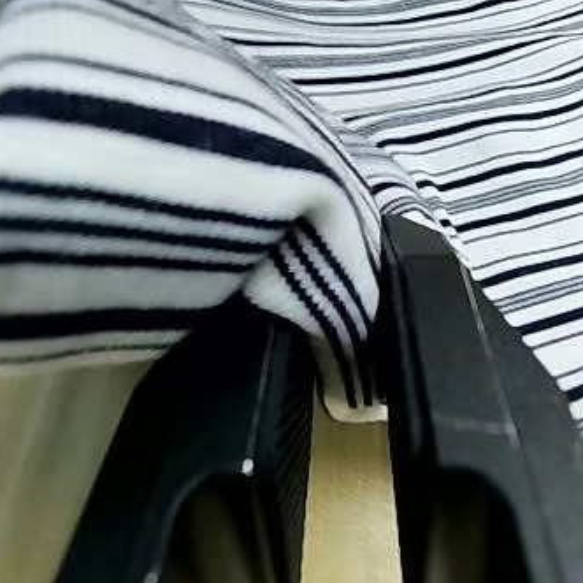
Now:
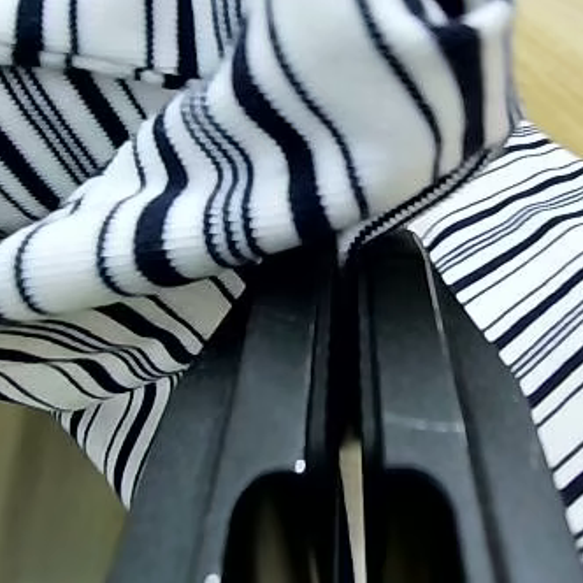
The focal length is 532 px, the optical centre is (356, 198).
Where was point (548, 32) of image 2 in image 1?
out of view
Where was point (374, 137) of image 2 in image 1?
moved
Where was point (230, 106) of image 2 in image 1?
moved
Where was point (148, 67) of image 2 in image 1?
moved
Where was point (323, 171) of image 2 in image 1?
moved
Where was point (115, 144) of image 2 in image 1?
moved
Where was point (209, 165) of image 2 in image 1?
moved
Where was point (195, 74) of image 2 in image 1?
moved
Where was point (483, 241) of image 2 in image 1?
out of view
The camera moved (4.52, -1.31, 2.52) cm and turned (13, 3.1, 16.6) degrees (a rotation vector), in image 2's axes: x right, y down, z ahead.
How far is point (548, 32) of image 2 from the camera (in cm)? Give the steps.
Same point in image 1: out of view, so can't triangulate
Depth ≈ 31.8 cm
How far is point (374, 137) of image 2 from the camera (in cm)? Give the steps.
Same point in image 1: it moved, so can't triangulate
Depth ≈ 6.7 cm
